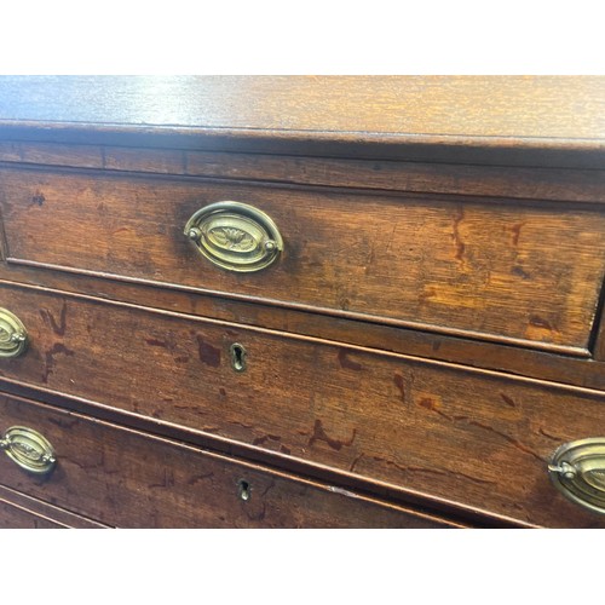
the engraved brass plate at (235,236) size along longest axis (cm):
9
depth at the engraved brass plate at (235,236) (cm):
71
